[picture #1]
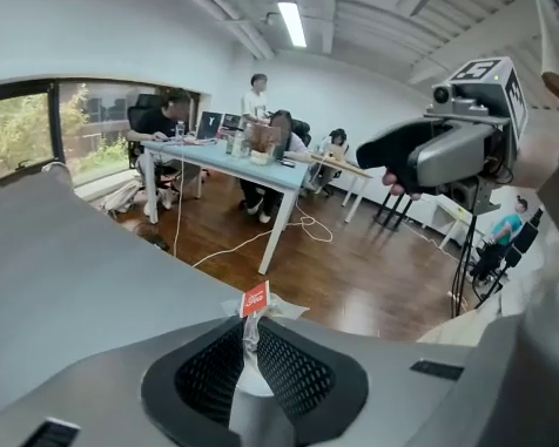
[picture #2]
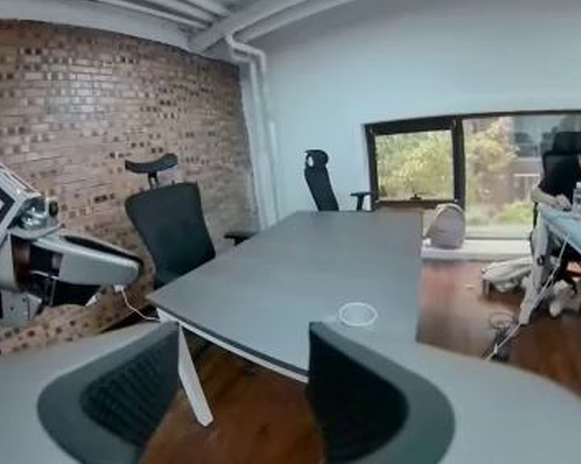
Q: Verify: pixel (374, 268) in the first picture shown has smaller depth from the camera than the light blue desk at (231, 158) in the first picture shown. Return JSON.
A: {"value": false}
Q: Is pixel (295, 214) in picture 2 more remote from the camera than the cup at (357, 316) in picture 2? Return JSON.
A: {"value": true}
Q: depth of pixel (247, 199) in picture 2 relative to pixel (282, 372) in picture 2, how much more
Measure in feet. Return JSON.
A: {"value_ft": 7.8}
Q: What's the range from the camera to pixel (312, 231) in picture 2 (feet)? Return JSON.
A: {"value_ft": 4.2}
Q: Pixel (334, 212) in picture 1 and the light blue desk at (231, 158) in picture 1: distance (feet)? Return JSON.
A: {"value_ft": 7.0}
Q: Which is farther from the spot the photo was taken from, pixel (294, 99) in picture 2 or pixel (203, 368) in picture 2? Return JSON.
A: {"value": "pixel (294, 99) in picture 2"}
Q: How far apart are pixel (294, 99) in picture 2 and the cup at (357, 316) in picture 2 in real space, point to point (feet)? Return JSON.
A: {"value_ft": 8.2}
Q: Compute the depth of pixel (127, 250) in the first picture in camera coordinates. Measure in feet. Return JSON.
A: {"value_ft": 0.9}
